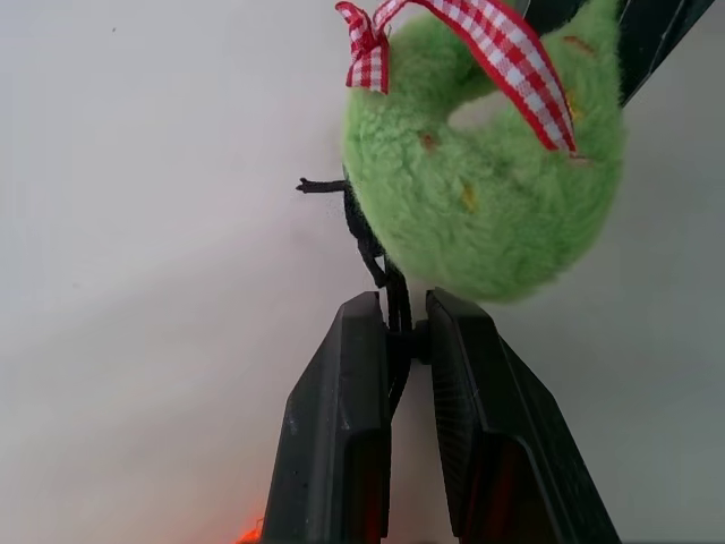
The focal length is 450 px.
Is the surface at (549, 187) less than 0.092 metres from the camera?

yes

Find the distance between the surface at (545, 190) and the camera. Report lengths in metres. Leave out the unit.

0.068

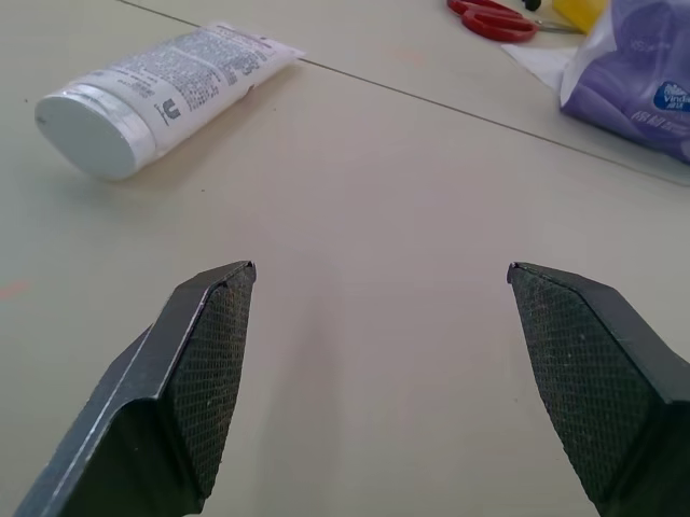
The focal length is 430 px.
Is the surface at (548, 44) less than 0.96 metres from the camera?

yes

Find the distance between the surface at (564, 149) and the camera. Report lengths in metres. Leave out the unit.

0.285

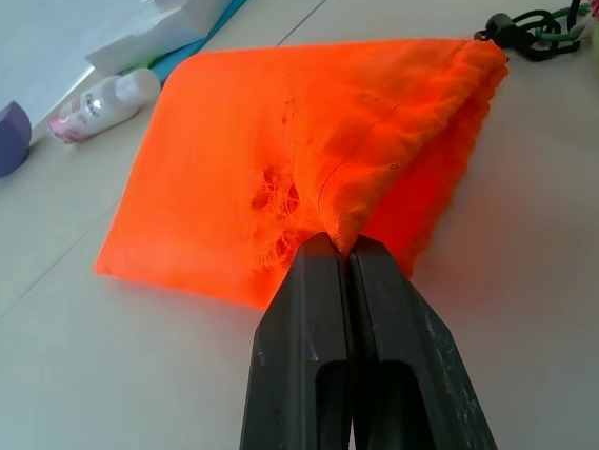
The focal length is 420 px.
Is the surface at (168, 14) less than 0.2 metres from the camera?

no

Find the distance between the surface at (8, 317) and the camera. Report lengths in metres. Leave out the unit.

0.278

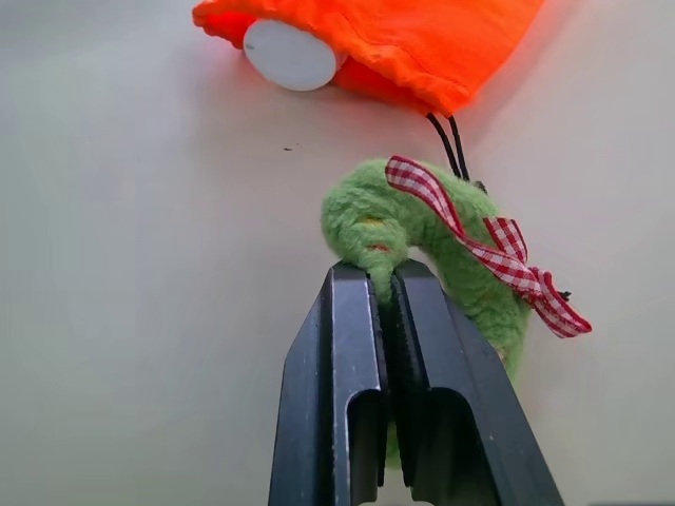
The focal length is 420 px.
Is the surface at (291, 76) less than 0.093 metres from the camera?

no

Find the distance between the surface at (446, 346) and the camera. Report lengths in metres. Leave out the unit.

0.064

